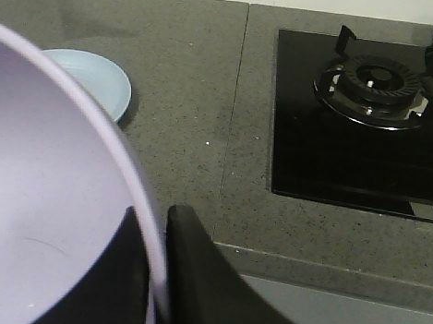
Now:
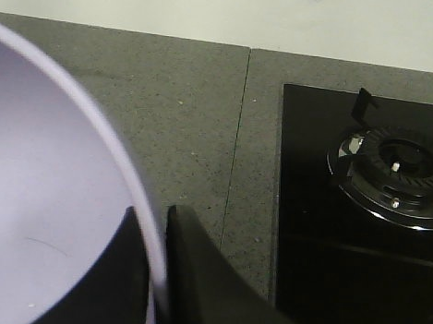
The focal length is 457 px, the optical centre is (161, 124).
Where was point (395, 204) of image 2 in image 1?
[369, 111]
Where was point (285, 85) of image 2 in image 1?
[280, 30]
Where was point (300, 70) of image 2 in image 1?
[292, 20]
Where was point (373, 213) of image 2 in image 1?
[351, 119]
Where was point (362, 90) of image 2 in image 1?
[343, 27]
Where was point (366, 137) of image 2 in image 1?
[346, 63]
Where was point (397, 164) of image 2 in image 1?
[371, 82]
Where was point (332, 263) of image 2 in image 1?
[317, 152]
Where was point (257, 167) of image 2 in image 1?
[256, 90]
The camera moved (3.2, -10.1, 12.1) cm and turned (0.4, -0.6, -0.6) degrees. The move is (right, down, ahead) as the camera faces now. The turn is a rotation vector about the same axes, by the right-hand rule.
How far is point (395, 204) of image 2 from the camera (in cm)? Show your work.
In image 1: (369, 111)
Lens distortion: small
Corrected for the turn = (369, 111) rotated by (-0.4, 0.6, 0.6) degrees = (375, 116)
Disparity in y = 116 − 204 = -88 px
Pixels from centre = 116 − 124 = -8 px
Depth = (focal length × move down − pixels from centre × move ahead) / disparity = (457 × (-10.1) − (-8) × 12.1) / (-88) = (-4615.7 − (-96.8)) / (-88) = -4518.9 / (-88) = 51.4 cm
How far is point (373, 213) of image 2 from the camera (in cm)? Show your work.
In image 1: (351, 119)
Lens distortion: small
Corrected for the turn = (351, 119) rotated by (-0.4, 0.6, 0.6) degrees = (357, 124)
Disparity in y = 124 − 213 = -89 px
Pixels from centre = 124 − 124 = 0 px
Depth = (focal length × move down − pixels from centre × move ahead) / disparity = (457 × (-10.1) − 0 × 12.1) / (-89) = (-4615.7 − 0) / (-89) = -4615.7 / (-89) = 51.9 cm
